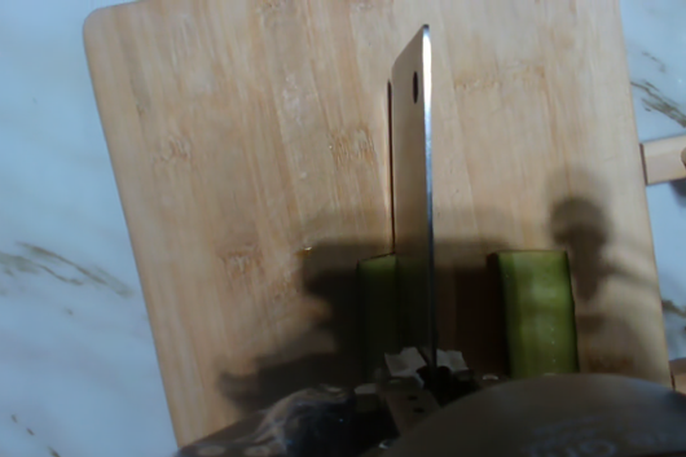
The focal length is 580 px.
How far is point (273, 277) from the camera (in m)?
0.271
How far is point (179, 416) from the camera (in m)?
0.276
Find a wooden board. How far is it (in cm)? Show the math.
Position in the image: (241, 83)
Opposite edges: (128, 225), (641, 163)
Apparent size = sqrt((641 - 128)^2 + (225 - 163)^2) = 517 px
Real size: about 23.4 cm
Distance from the camera = focal length * real size / apparent size = 580 * 23.4 / 517 = 26.3 cm
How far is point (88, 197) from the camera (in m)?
0.282
